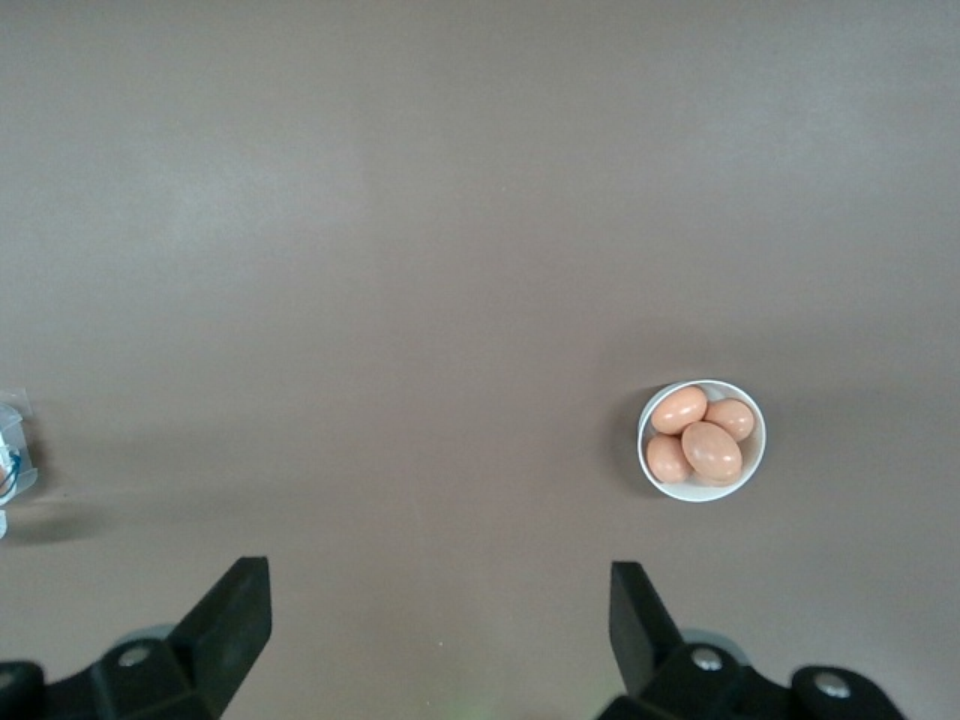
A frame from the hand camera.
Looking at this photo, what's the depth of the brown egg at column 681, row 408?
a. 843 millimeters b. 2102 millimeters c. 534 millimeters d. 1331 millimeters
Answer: c.
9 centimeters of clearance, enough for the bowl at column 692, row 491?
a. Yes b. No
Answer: b.
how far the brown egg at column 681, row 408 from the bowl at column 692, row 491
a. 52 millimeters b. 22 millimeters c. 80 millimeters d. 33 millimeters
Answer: c.
